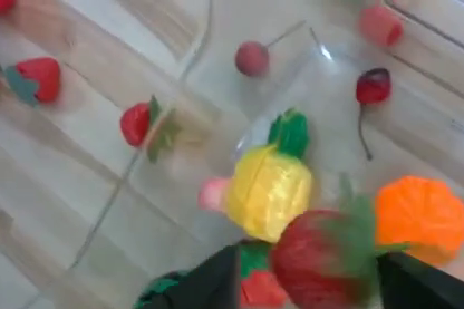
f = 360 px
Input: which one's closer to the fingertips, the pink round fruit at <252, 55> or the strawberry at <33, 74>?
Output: The pink round fruit
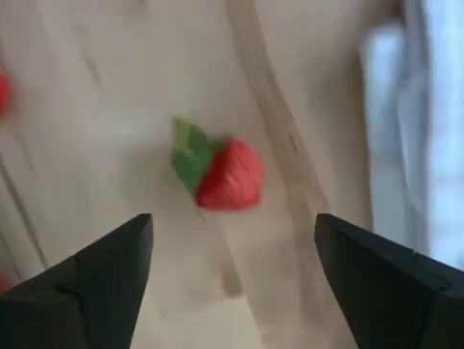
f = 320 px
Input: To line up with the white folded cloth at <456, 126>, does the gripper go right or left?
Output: Right
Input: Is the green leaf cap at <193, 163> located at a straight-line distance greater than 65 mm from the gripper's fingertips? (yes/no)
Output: No
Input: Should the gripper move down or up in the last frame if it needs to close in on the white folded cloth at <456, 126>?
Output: Up
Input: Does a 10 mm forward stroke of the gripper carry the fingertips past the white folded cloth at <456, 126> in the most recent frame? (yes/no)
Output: No
